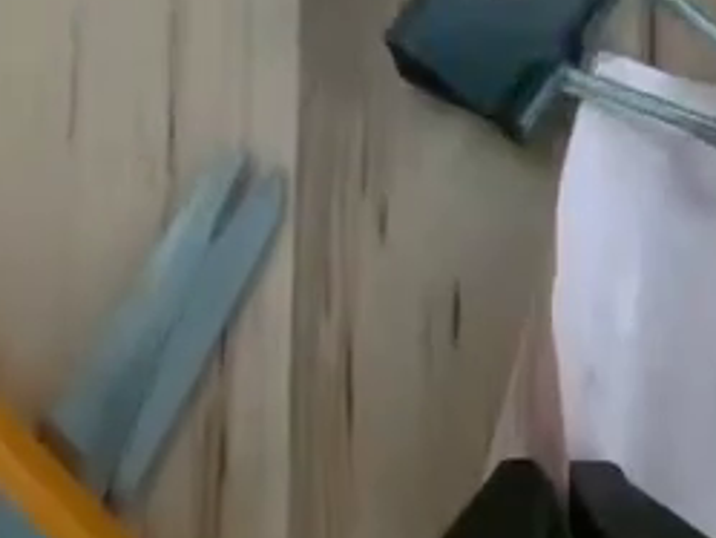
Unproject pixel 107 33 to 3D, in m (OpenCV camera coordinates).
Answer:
(-0.032, -0.030, 0.129)

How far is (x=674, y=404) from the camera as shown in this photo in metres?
0.110

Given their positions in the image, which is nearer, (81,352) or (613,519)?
(613,519)

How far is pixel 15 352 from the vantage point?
0.130 metres

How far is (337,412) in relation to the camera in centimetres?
12.0

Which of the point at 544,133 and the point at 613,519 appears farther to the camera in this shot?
the point at 544,133

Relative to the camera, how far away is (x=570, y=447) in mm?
110

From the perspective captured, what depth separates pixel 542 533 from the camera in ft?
0.266

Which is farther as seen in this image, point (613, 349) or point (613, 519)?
point (613, 349)

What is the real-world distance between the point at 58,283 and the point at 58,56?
30 millimetres

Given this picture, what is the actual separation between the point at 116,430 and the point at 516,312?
0.055 metres

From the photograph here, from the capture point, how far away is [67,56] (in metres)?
0.130

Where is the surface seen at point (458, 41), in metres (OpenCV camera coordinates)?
(0.012, -0.026, 0.109)

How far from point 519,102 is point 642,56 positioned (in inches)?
0.71

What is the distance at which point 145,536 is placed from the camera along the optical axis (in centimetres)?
12.5

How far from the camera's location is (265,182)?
12.3cm

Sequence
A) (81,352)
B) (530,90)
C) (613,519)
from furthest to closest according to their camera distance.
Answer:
(81,352)
(530,90)
(613,519)

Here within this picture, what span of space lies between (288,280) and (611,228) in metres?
0.041

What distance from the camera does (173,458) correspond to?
12.5 centimetres

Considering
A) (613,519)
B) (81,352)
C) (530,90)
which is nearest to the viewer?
(613,519)

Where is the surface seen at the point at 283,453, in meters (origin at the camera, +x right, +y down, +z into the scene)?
(-0.009, 0.024, 0.121)

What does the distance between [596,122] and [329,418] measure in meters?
0.050
